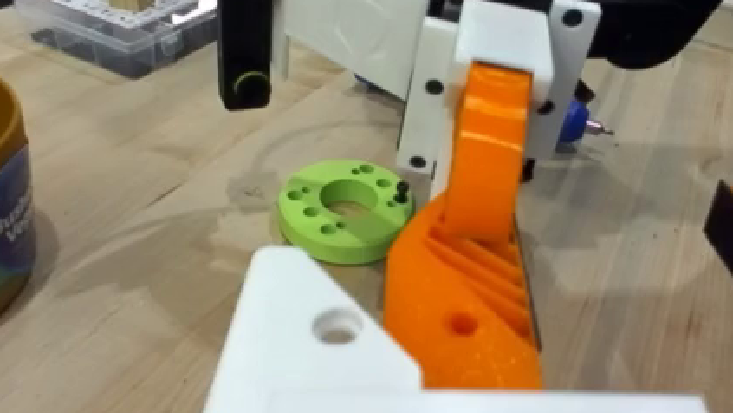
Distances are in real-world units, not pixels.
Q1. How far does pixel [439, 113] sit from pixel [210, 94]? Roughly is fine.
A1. Best guess: 14 in.

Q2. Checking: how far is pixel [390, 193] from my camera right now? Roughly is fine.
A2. Around 16 in.

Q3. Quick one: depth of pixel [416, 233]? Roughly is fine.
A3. Its depth is about 5 in.

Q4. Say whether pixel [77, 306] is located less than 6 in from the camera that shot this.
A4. No.

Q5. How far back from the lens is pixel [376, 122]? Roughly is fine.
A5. It's roughly 20 in from the lens.

